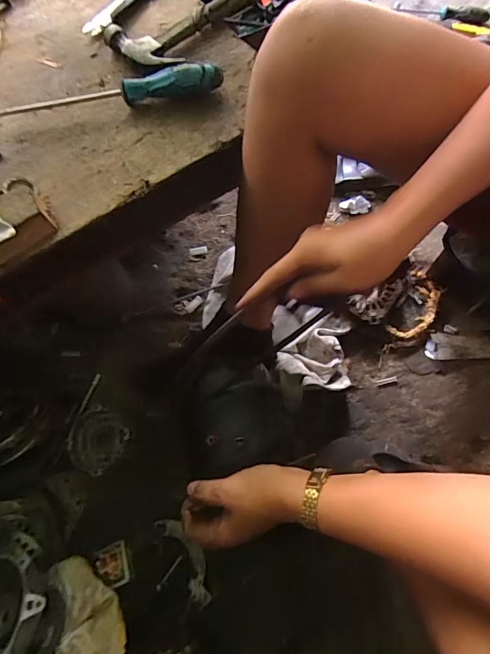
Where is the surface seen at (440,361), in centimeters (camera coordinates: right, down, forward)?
(31.1, 4.6, 66.5)

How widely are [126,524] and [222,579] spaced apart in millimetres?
151

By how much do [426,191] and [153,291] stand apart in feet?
1.710

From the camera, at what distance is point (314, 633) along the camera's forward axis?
1.982ft

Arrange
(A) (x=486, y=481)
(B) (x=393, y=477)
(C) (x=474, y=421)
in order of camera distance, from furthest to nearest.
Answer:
(C) (x=474, y=421)
(B) (x=393, y=477)
(A) (x=486, y=481)

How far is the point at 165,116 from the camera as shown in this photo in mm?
431

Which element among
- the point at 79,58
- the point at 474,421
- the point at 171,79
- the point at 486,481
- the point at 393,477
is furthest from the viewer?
the point at 474,421

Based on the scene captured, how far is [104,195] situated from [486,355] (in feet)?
1.992

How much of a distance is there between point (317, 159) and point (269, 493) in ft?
1.051

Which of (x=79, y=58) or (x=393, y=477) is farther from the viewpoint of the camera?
(x=79, y=58)

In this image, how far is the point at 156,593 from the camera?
0.600m

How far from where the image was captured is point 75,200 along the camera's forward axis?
0.407 metres

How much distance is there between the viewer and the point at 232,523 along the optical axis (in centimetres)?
42.2

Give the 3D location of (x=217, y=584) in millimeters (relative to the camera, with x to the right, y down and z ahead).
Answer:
(-35, 329, 605)

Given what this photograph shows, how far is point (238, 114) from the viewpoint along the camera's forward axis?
0.428 m

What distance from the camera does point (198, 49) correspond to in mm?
458

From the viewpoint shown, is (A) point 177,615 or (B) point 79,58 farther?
(A) point 177,615

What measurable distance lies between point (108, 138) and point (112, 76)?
0.091m

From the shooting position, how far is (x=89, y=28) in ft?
1.545

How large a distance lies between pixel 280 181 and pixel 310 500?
30.3cm

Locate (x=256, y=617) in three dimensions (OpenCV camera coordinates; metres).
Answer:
(0.016, 0.365, 0.598)

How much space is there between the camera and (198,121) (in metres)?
0.429
